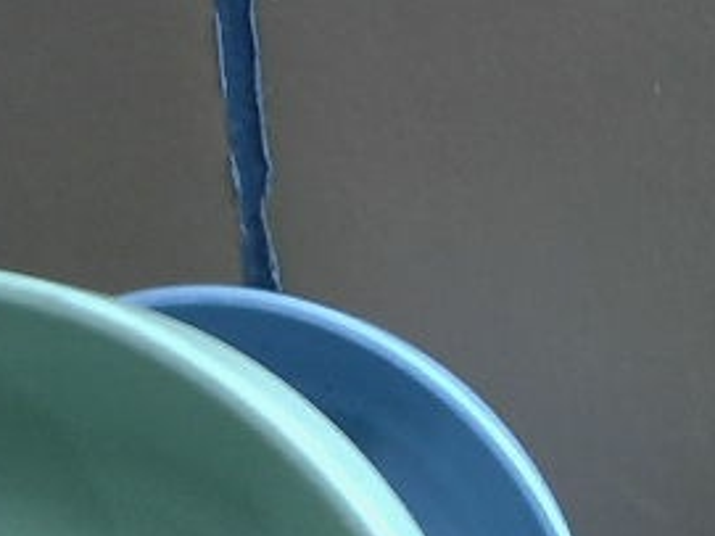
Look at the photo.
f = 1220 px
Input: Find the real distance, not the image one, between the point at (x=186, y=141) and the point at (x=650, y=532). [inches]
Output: 5.1
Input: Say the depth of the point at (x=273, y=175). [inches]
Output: 10.7
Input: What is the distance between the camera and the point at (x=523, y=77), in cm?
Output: 25.2
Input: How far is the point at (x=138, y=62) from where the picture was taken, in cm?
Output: 27.8
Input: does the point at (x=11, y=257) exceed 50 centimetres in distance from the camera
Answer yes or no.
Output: no
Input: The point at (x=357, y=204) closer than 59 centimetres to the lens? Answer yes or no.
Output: yes
